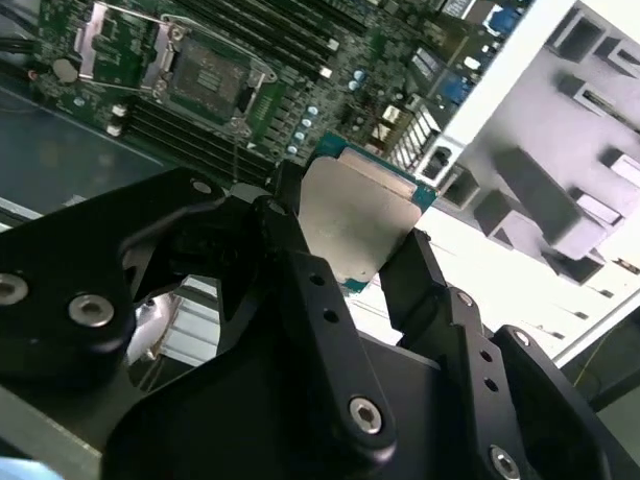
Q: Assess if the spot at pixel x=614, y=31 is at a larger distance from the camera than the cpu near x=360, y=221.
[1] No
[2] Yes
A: 2
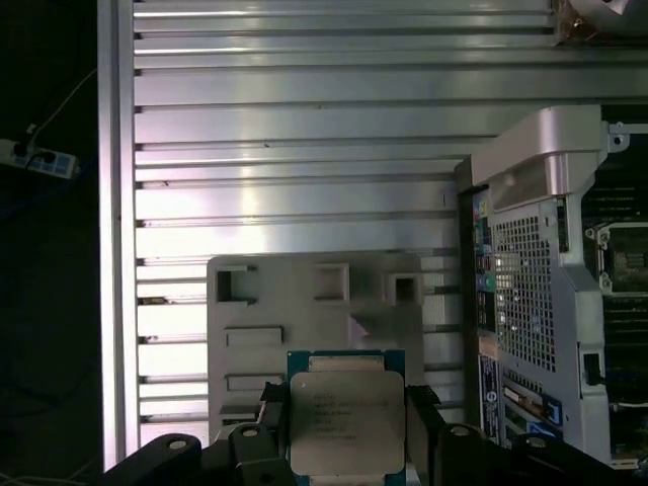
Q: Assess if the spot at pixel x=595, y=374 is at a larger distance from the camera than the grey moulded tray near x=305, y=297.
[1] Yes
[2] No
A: 2
